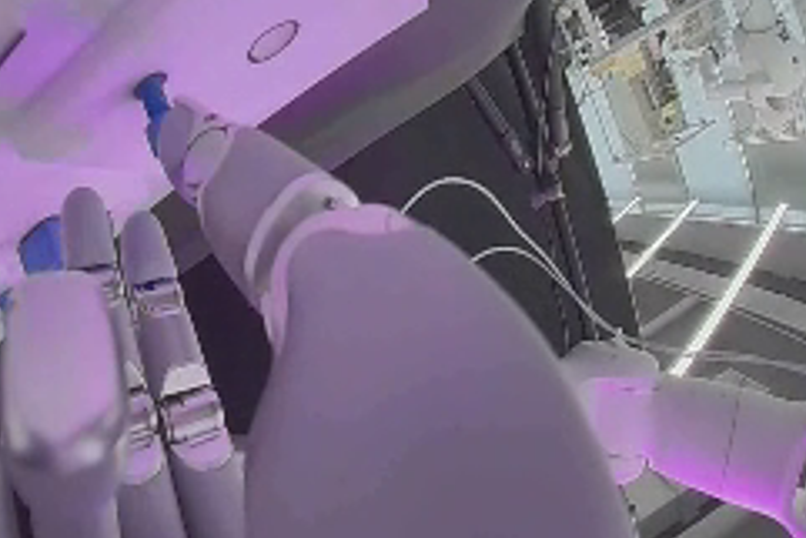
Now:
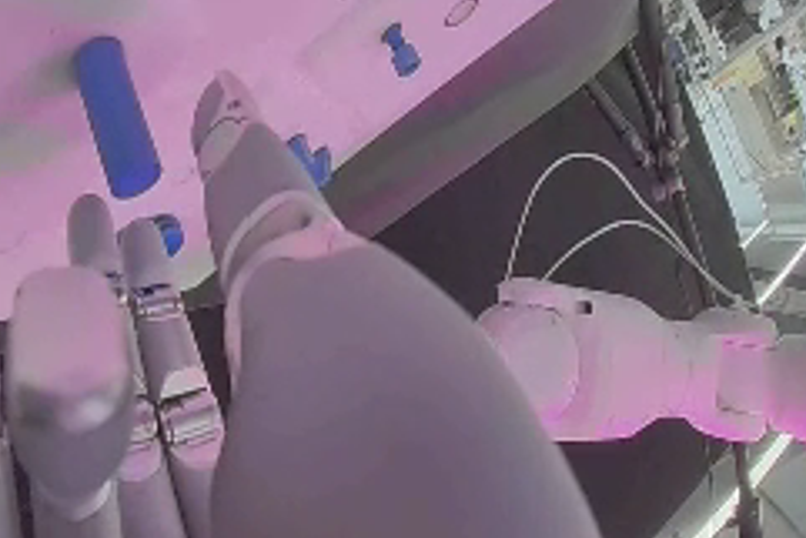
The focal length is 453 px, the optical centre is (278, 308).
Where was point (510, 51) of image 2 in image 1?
[364, 68]
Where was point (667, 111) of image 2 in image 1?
[550, 117]
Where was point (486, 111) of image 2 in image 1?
[341, 125]
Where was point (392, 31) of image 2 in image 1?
[148, 87]
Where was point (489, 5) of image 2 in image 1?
[323, 24]
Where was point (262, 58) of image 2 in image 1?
out of view
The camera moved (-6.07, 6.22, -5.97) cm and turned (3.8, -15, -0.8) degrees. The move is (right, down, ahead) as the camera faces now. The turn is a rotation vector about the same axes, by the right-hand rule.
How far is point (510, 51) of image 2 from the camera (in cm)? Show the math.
In image 1: (364, 68)
Lens distortion: too large to triangulate
Depth: about 31.9 cm
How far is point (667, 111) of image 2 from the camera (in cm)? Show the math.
In image 1: (550, 117)
Lens distortion: too large to triangulate
Depth: about 52.6 cm
